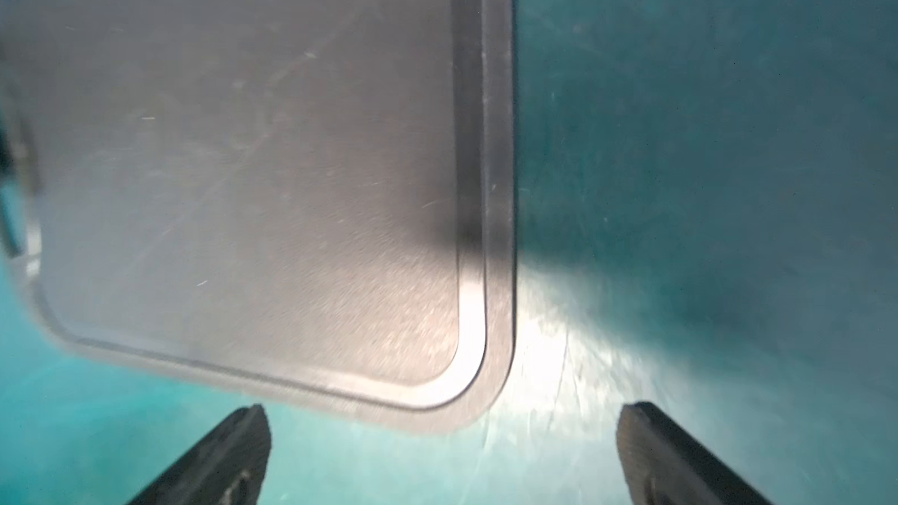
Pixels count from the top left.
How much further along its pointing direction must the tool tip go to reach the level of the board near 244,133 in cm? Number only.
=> 10
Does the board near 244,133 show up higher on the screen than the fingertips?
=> yes
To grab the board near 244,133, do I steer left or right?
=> left
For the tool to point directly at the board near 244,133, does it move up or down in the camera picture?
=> up
